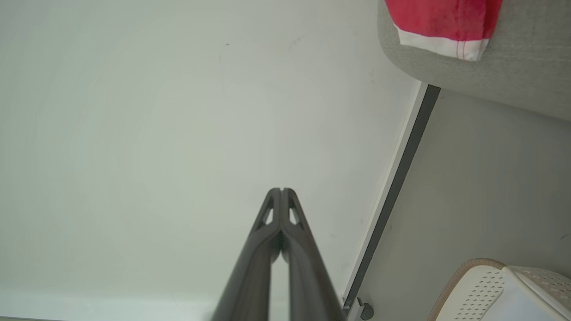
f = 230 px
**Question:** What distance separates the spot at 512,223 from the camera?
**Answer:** 42.3 centimetres

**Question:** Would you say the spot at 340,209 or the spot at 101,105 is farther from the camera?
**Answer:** The spot at 340,209

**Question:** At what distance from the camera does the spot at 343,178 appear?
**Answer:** 73.7 centimetres

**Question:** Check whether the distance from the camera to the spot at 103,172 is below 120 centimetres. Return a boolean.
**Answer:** True

